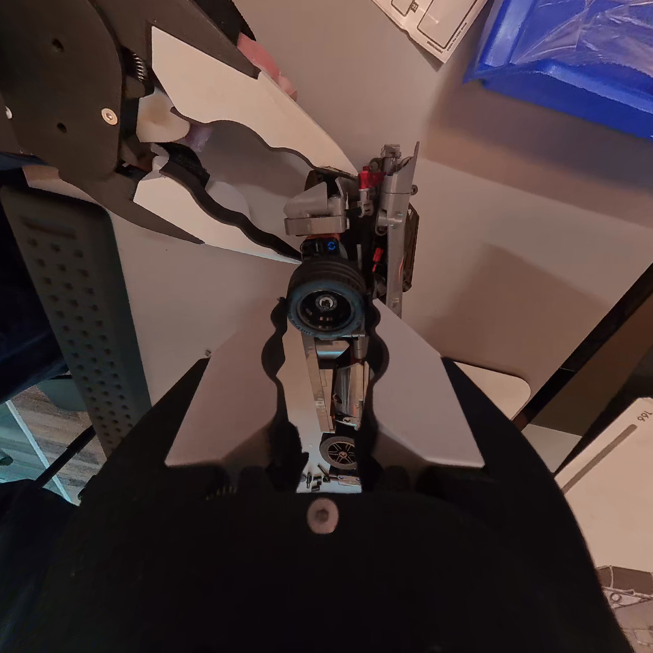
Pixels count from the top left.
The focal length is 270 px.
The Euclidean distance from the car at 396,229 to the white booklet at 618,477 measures 0.151m.
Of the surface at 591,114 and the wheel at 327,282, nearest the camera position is the wheel at 327,282.
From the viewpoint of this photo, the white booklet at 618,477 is 0.122m away.
